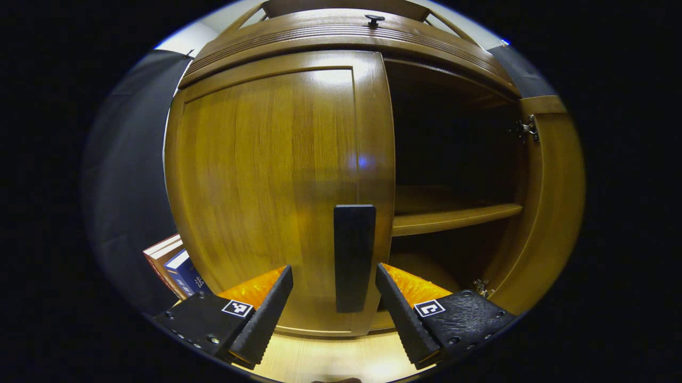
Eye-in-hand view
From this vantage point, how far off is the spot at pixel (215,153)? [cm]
Roughly 13.5 centimeters
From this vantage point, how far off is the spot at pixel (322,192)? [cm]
Roughly 15.2 centimeters
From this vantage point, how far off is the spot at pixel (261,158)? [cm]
Roughly 14.0 centimeters
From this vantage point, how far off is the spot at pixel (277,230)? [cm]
Roughly 15.9 centimeters
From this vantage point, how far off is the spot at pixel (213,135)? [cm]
Roughly 12.9 centimeters
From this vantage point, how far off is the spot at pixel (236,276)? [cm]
Roughly 17.4 centimeters
